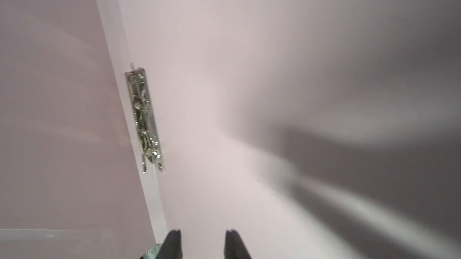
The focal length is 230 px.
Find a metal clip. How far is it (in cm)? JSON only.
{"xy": [136, 77], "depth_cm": 19.9}
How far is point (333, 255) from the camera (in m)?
0.09
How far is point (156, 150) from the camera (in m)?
0.22
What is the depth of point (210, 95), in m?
0.11
